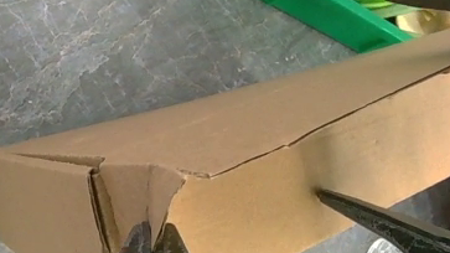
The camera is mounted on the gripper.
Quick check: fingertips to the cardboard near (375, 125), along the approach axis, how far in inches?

3 in

